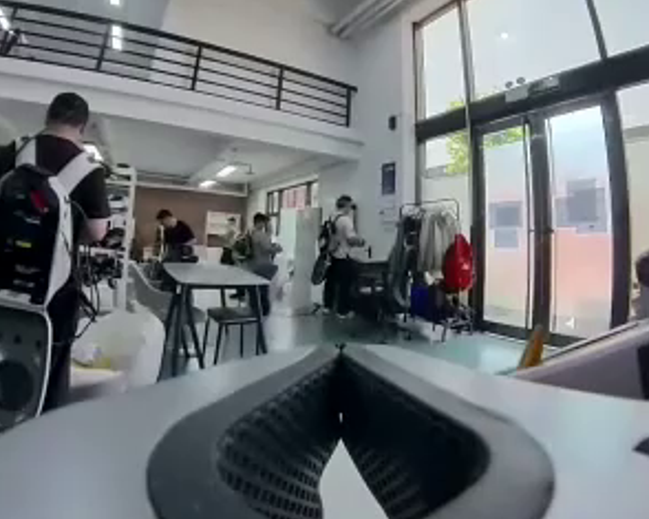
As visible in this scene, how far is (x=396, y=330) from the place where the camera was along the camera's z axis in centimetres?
385.5

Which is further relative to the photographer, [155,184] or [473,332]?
[155,184]

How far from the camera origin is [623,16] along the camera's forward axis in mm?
1881

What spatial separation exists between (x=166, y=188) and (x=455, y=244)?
6102 mm

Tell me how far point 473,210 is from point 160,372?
338.5 centimetres

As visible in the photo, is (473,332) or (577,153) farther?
(473,332)

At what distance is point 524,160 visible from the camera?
307.7 cm

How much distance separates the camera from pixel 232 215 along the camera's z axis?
24.028 ft

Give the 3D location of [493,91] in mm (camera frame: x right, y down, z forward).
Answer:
(1952, -1858, 3210)

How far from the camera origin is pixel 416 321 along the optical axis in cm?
396.7

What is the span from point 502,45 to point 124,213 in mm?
4848

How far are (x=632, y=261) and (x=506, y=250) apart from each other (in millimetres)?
1281

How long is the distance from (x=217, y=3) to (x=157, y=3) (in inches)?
62.93

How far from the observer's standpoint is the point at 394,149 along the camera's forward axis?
13.821ft

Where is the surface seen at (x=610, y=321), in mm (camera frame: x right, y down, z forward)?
(2485, 663, 2435)

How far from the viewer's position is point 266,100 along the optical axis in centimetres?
431.3

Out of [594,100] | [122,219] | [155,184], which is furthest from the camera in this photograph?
[155,184]

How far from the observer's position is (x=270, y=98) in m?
4.247

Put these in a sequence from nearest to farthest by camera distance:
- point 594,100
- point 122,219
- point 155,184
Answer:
point 594,100, point 122,219, point 155,184

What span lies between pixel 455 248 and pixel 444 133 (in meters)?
1.517

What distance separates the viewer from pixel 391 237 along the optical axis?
430.9 centimetres

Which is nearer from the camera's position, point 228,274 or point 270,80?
point 228,274

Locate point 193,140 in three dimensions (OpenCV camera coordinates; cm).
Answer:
(-196.2, -169.8, 451.2)
